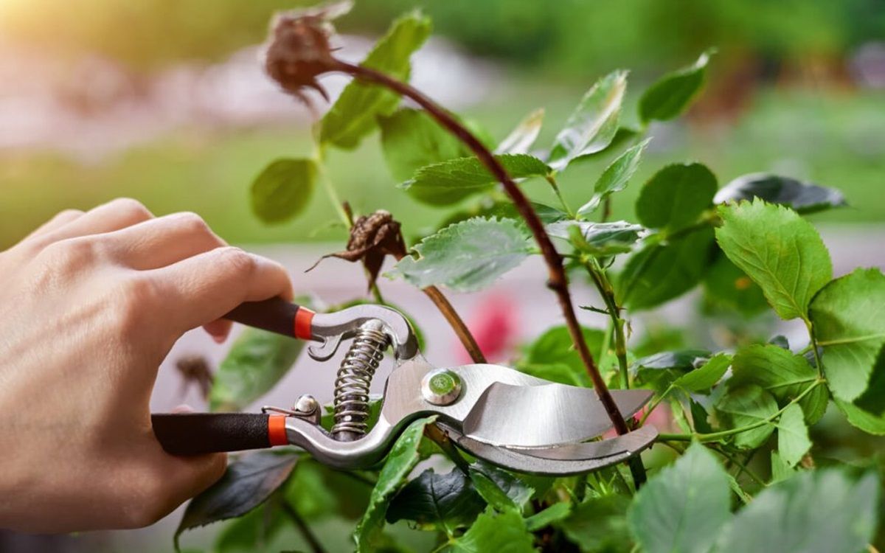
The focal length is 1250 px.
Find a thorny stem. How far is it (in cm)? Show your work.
Position in the image: (528, 218)
Endpoints: (337, 59), (641, 481)
Span in the image = sqrt((641 - 337)^2 + (481 - 59)^2) = 520 px
True span: about 14.0 cm
Depth = focal length * true span / span in the image = 1250 * 14.0 / 520 = 33.7 cm
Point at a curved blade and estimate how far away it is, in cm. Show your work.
Position in the image: (561, 453)
Endpoints: (459, 446), (653, 442)
Span in the image = sqrt((653 - 459)^2 + (446 - 442)^2) = 194 px
True span: about 5.9 cm
Depth = focal length * true span / span in the image = 1250 * 5.9 / 194 = 38.0 cm
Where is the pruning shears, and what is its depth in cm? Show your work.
Position in the image: (411, 394)
Endpoints: (152, 416), (655, 430)
Span in the image = sqrt((655 - 152)^2 + (430 - 416)^2) = 503 px
True span: about 16.4 cm
Depth = focal length * true span / span in the image = 1250 * 16.4 / 503 = 40.8 cm
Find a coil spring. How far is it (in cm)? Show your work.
Position in the image: (358, 381)
Endpoints: (342, 441), (373, 320)
Span in the image = sqrt((373 - 342)^2 + (441 - 320)^2) = 125 px
True span: about 4.1 cm
Depth = focal length * true span / span in the image = 1250 * 4.1 / 125 = 41.0 cm
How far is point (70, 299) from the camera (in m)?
0.41
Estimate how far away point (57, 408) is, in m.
0.39
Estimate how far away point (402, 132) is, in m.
0.49
